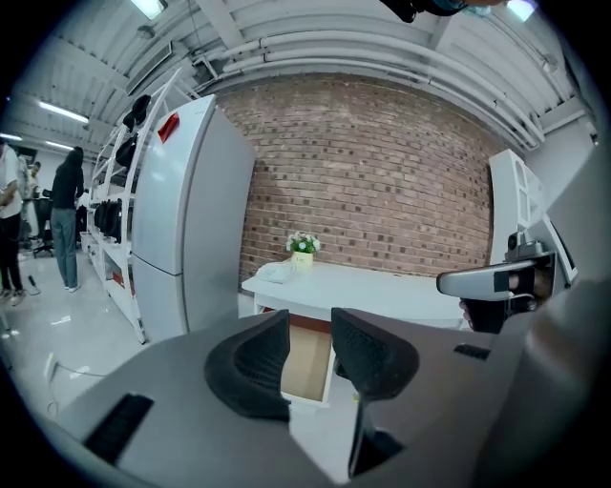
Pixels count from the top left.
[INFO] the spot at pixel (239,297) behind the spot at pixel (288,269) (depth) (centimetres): 53.0
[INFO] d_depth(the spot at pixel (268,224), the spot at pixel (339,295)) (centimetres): 56.2
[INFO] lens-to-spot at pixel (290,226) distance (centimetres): 100.9
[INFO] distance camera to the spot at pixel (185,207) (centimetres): 49.6
